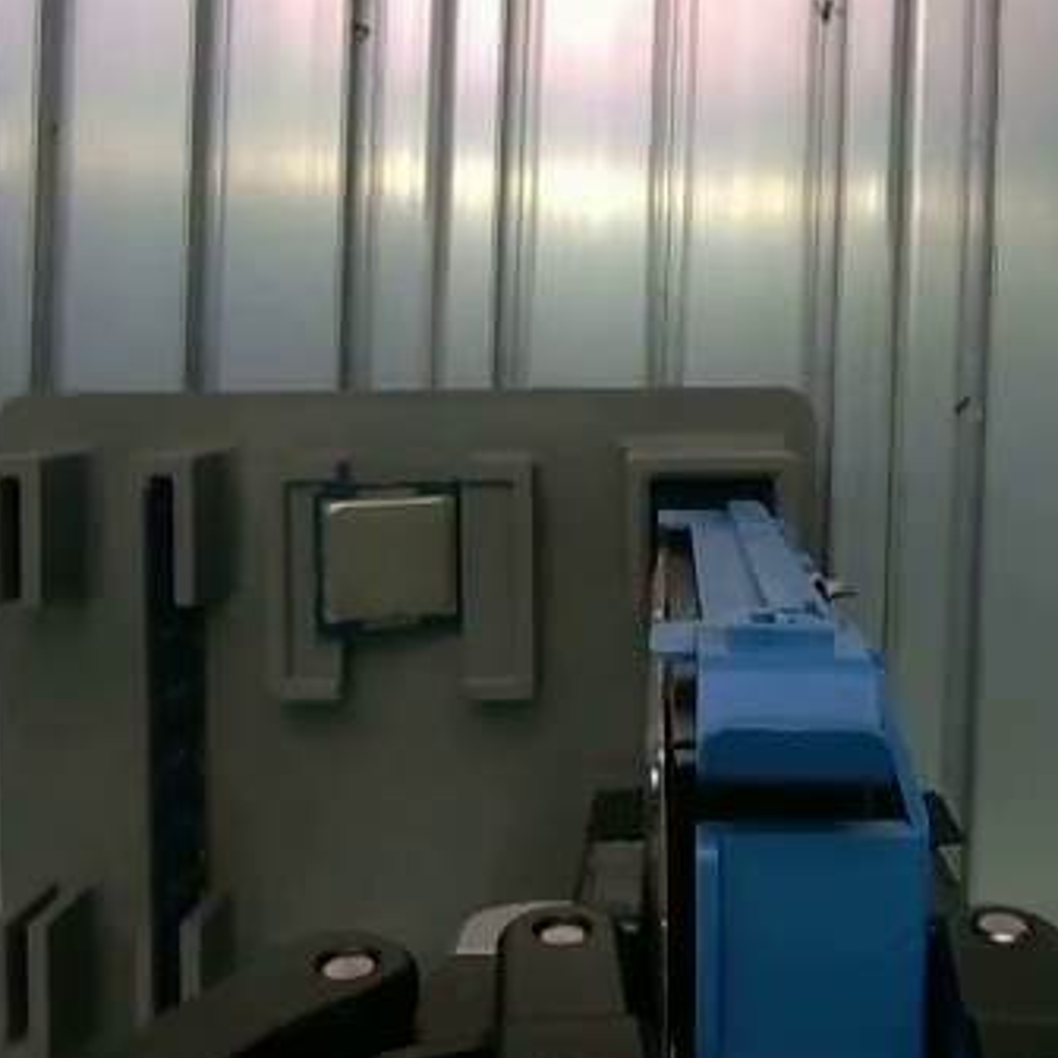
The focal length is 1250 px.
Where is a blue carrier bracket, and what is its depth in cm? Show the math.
Position in the image: (813, 817)
Edge pixels: (701, 814), (920, 792)
Size in pixels = sqrt((920 - 701)**2 + (814 - 792)**2) = 220 px
True size ~ 2.1 cm
Depth = focal length * true size / size in pixels = 1250 * 2.1 / 220 = 11.9 cm
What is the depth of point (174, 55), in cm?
32.1
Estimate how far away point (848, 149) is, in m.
0.33
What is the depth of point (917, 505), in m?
0.33
